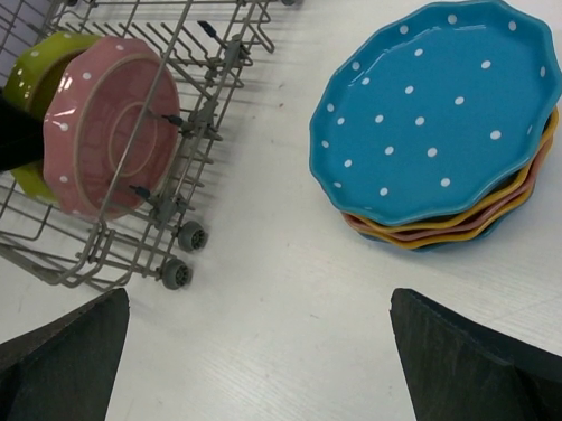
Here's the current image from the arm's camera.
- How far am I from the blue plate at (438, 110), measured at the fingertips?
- Roughly 26.6 centimetres.
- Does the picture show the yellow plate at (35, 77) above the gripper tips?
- Yes.
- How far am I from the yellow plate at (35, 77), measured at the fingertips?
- Roughly 36.9 centimetres.
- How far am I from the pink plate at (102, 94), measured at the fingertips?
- Roughly 31.5 centimetres.
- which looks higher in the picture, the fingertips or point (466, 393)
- The fingertips.
